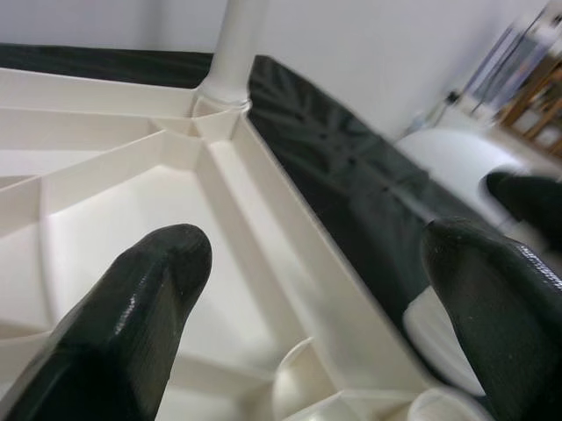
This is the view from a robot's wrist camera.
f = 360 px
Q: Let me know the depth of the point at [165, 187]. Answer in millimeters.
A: 276 mm
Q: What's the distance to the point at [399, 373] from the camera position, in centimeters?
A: 21.1 cm
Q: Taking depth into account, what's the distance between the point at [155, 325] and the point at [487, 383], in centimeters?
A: 6.9 cm
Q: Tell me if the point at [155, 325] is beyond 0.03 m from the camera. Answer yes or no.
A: Yes
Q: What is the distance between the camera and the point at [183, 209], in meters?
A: 0.265 m
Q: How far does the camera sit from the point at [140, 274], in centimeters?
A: 6.6 cm
